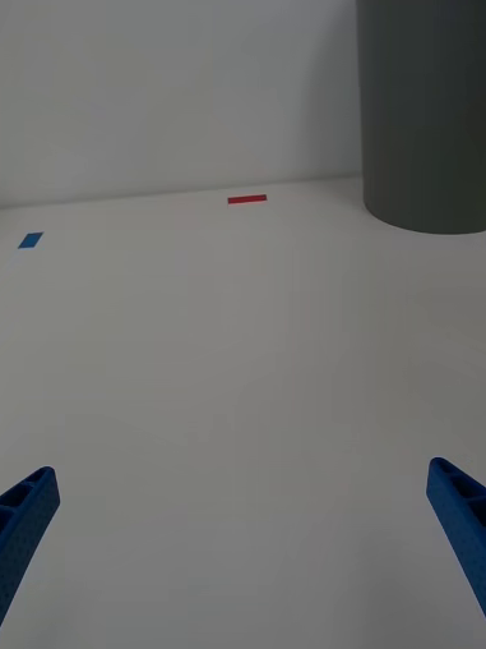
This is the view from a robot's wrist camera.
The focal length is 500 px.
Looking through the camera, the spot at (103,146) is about 60.0 cm away.
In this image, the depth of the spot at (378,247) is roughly 47.4 cm.
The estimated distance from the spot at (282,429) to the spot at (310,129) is 42.9 cm.
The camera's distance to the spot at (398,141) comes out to 44.9 cm.
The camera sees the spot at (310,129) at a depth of 60.2 cm.
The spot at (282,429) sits 29.5 cm from the camera.
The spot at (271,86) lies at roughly 57.0 cm from the camera.
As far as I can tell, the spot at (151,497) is 26.4 cm from the camera.
